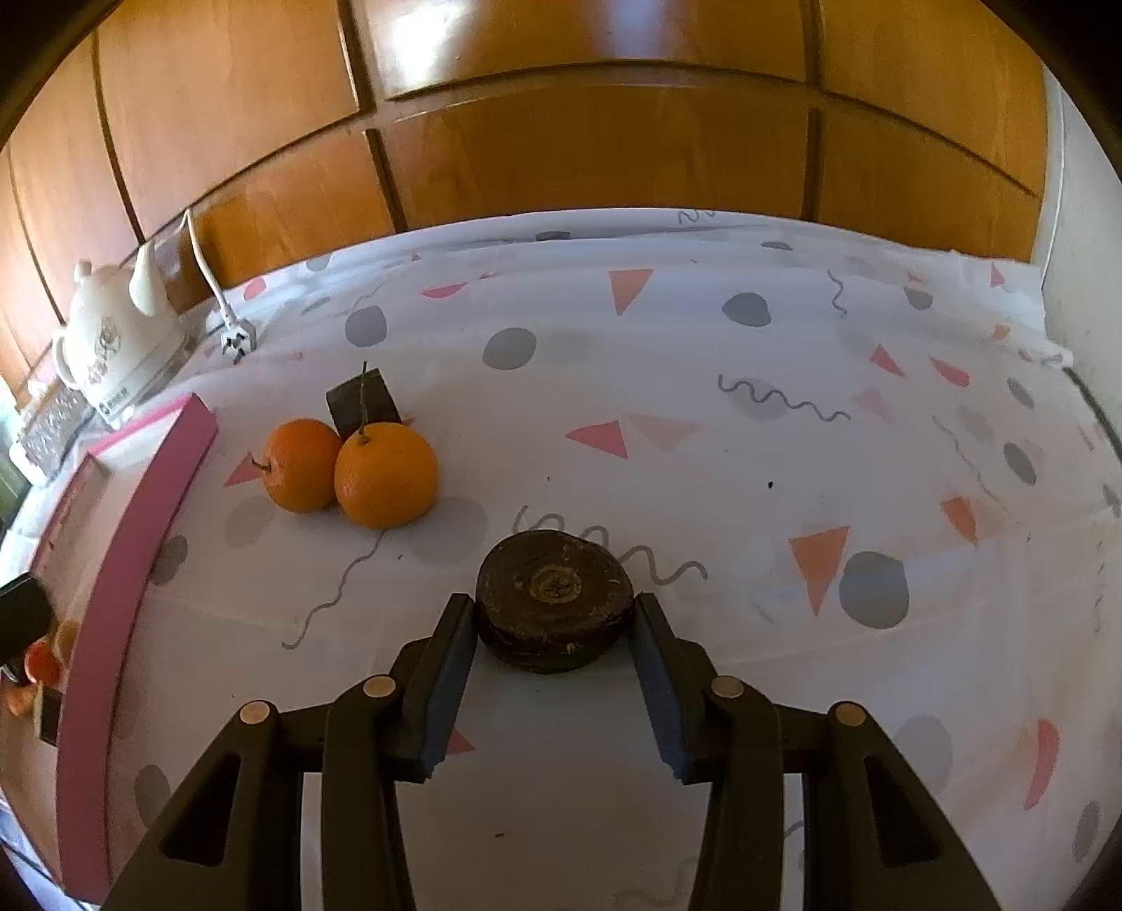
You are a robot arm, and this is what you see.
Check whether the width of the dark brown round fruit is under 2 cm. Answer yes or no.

no

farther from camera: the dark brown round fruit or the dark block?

Of the dark brown round fruit and the dark block, the one sitting further away is the dark block.

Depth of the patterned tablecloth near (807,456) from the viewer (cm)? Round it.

Judging by eye, the patterned tablecloth is 15 cm from the camera.

